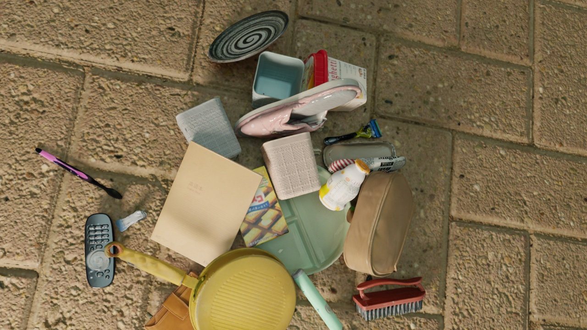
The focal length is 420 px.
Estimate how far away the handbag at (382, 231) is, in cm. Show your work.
Edges: (396, 172), (367, 274)
Real size across the view ≈ 21.1 cm
Size in the image = sqrt((396 - 367)^2 + (274 - 172)^2) = 106 px
Distance = focal length * real size / size in the image = 420 * 21.1 / 106 = 83.6 cm
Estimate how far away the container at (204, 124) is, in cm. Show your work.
Edges: (206, 101), (232, 159)
Real size across the view ≈ 12.4 cm
Size in the image = sqrt((232 - 206)^2 + (159 - 101)^2) = 64 px
Distance = focal length * real size / size in the image = 420 * 12.4 / 64 = 81.4 cm
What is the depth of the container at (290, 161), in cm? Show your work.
Edges: (284, 136), (299, 195)
Real size across the view ≈ 11.7 cm
Size in the image = sqrt((299 - 284)^2 + (195 - 136)^2) = 61 px
Distance = focal length * real size / size in the image = 420 * 11.7 / 61 = 80.6 cm
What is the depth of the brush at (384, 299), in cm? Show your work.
Edges: (354, 302), (424, 289)
Real size across the view ≈ 14.2 cm
Size in the image = sqrt((424 - 354)^2 + (302 - 289)^2) = 71 px
Distance = focal length * real size / size in the image = 420 * 14.2 / 71 = 84.0 cm
